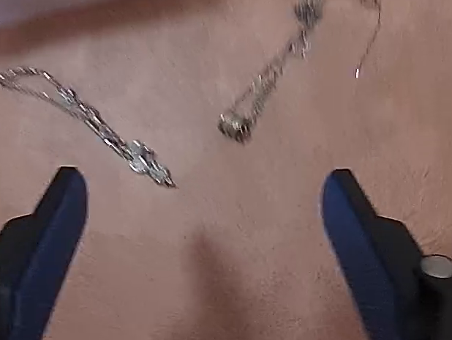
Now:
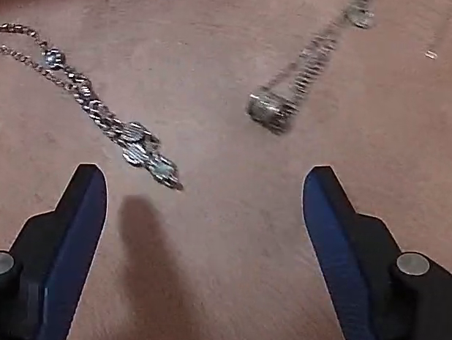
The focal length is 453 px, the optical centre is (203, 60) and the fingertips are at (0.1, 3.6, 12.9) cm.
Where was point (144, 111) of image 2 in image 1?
[142, 131]
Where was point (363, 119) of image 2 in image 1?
[306, 128]
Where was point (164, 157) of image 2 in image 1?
[160, 166]
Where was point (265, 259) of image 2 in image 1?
[242, 236]
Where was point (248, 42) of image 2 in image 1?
[215, 72]
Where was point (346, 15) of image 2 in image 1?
[290, 45]
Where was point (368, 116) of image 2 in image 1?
[310, 125]
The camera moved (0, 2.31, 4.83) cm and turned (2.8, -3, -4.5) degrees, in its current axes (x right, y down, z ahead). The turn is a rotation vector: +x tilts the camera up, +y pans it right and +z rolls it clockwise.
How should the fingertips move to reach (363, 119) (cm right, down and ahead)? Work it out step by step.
Same point in image 1: (306, 128)
Lens distortion: small
With the camera's turn undone = (306, 128) rotated by (-2.8, 3, 4.5) degrees = (326, 161)
Disparity in y = 161 - 119 = 42 px
Pixels from centre = 161 - 60 = 101 px
Depth = (focal length * move down - pixels from centre * move ahead) / disparity = (453 * 2.31 - 101 * 4.83) / 42 = (1046.43 - 487.83) / 42 = 558.6 / 42 = 13.3 cm
Right of the camera ~ 5.0 cm
Down from the camera ~ 1.8 cm
Offset = (right, down, depth) - fingertips = (5.0, 1.8, 13.3) - (0.1, 3.6, 12.9) = (4.9, -1.8, 0.4) cm
If I closed now, would that point be between the fingertips? maybe
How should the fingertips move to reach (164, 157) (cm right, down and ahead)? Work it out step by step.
Same point in image 1: (160, 166)
Lens distortion: small
With the camera's turn undone = (160, 166) rotated by (-2.8, 3, 4.5) degrees = (174, 186)
Disparity in y = 186 - 157 = 29 px
Pixels from centre = 186 - 60 = 126 px
Depth = (focal length * move down - pixels from centre * move ahead) / disparity = (453 * 2.31 - 126 * 4.83) / 29 = (1046.43 - 608.58) / 29 = 437.85 / 29 = 15.1 cm
Right of the camera = (x - centre x) * depth / focal length = (164 - 203) * 15.1 / 453 = -1.3 cm
Down from the camera = (y - centre y) * depth / focal length = (157 - 60) * 15.1 / 453 = 3.2 cm
Offset = (right, down, depth) - fingertips = (-1.3, 3.2, 15.1) - (0.1, 3.6, 12.9) = (-1.4, -0.4, 2.2) cm
If I closed now, would that point be between the fingertips? no
